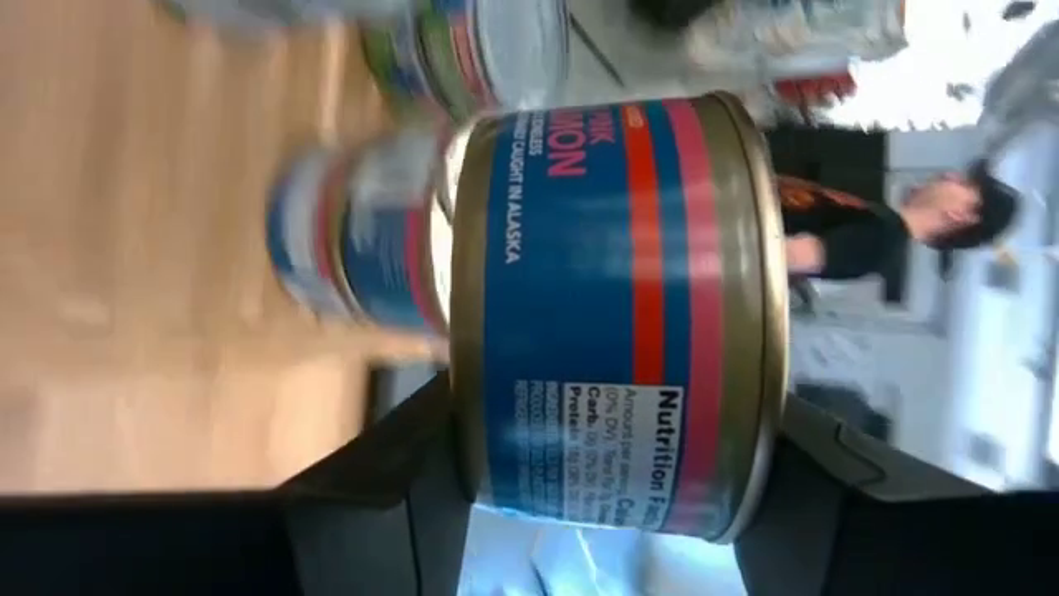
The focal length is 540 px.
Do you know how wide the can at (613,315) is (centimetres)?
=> Roughly 4.6 cm
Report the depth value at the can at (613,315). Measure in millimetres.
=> Roughly 74 mm
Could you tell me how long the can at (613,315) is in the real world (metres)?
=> Roughly 0.069 m
